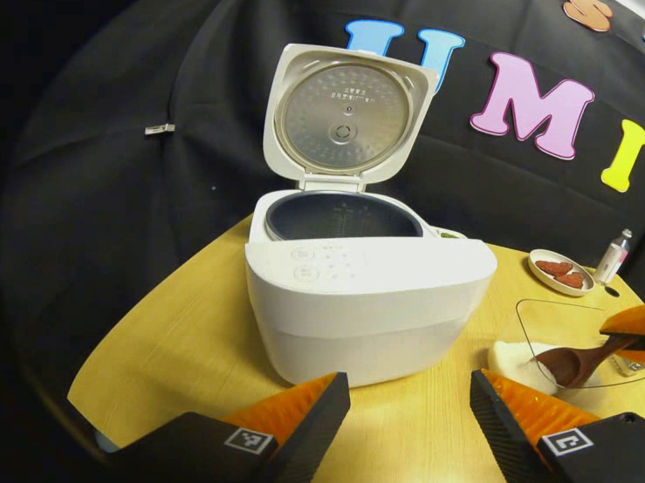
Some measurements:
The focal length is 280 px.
Give the depth of the white rice cooker seen at column 370, row 297 relative to the camera. Measure in millimeters. Format: JSON
=> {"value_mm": 179}
Give the depth of the spot at column 464, row 248 relative to the camera. Measure in millimeters. Format: JSON
=> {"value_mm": 227}
Give the depth of the spot at column 507, row 113 relative to the camera. Measure in millimeters. Format: JSON
=> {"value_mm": 552}
Give the depth of the spot at column 539, row 57 relative to the camera. Measure in millimeters. Format: JSON
=> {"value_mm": 433}
Give the depth of the spot at column 278, row 261 relative to the camera. Measure in millimeters. Format: JSON
=> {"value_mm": 195}
Give the depth of the spot at column 292, row 410 relative to the camera. Measure in millimeters. Format: JSON
=> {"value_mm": 103}
